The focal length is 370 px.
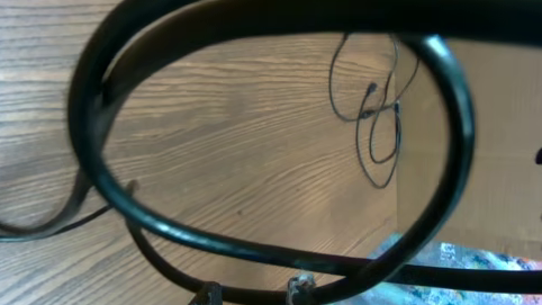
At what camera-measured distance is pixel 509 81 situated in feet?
2.392

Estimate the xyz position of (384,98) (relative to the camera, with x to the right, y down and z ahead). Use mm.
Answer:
(247, -118, 818)

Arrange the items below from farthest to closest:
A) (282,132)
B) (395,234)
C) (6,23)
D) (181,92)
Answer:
1. (395,234)
2. (282,132)
3. (181,92)
4. (6,23)

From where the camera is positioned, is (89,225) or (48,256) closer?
(48,256)

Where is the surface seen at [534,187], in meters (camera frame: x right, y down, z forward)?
(0.526, 0.070, 0.738)

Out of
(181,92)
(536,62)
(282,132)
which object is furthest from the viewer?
(536,62)

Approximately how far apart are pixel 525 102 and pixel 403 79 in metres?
0.243

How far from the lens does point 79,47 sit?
1.048 feet

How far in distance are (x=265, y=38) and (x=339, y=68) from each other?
0.199 metres

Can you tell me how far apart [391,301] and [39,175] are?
97.4cm

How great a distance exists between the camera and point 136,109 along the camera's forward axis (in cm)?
36.4

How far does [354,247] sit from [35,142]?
24.47 inches

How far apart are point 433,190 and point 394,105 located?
22.2 centimetres

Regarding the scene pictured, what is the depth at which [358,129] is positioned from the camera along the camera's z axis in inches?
28.89

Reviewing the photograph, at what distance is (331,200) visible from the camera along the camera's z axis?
66.8 centimetres

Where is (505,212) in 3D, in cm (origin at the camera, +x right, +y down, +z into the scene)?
(49.6, 12.7, 77.9)

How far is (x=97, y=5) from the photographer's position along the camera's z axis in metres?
0.331

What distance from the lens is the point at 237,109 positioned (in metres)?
0.474

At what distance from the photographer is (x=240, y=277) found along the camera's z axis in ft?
1.611

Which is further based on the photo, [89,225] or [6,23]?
[89,225]

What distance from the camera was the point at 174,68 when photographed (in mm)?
397

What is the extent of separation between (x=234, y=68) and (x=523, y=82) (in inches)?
23.02

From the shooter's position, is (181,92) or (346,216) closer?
(181,92)
